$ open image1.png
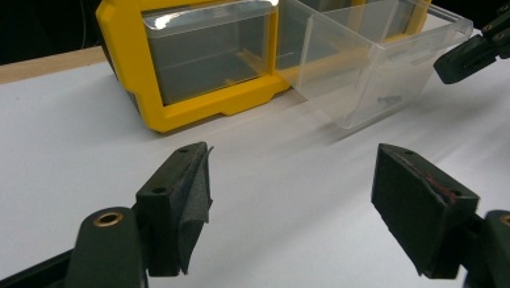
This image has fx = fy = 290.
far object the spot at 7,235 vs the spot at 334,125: the spot at 334,125
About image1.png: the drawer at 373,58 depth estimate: 8 in
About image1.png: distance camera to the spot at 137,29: 8 in
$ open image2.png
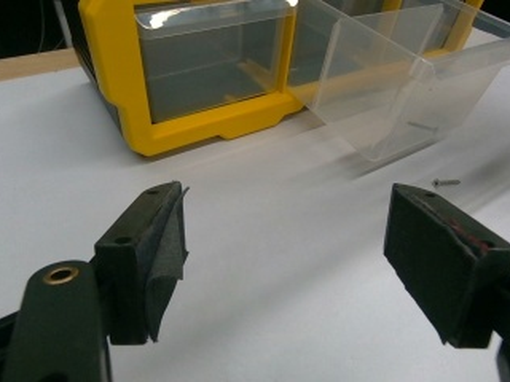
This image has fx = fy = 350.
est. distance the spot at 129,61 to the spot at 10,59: 10 in
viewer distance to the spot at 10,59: 14 in
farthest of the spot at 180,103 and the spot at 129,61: the spot at 180,103
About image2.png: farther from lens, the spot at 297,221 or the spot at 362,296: the spot at 297,221
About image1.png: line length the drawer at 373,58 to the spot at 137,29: 6 in
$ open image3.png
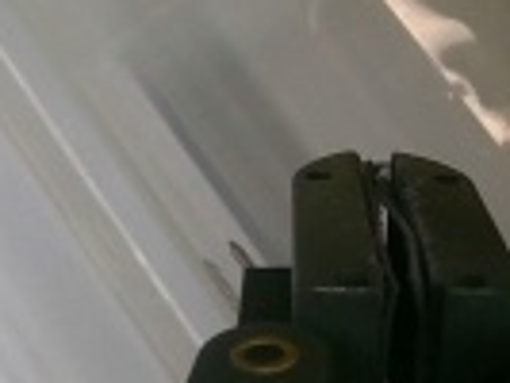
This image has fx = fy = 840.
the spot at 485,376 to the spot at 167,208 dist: 6 in
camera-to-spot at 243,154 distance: 9 in
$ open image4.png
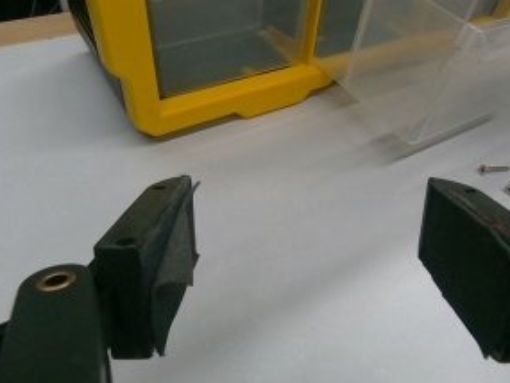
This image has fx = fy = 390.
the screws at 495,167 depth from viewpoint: 10 in
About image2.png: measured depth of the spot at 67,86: 13 in
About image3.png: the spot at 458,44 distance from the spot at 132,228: 4 in
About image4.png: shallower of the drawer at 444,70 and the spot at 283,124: the drawer at 444,70
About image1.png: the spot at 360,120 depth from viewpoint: 10 in
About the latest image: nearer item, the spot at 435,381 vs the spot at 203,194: the spot at 435,381
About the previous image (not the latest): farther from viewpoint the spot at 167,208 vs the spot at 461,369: the spot at 167,208
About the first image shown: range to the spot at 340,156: 10 in
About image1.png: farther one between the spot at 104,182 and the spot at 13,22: the spot at 13,22
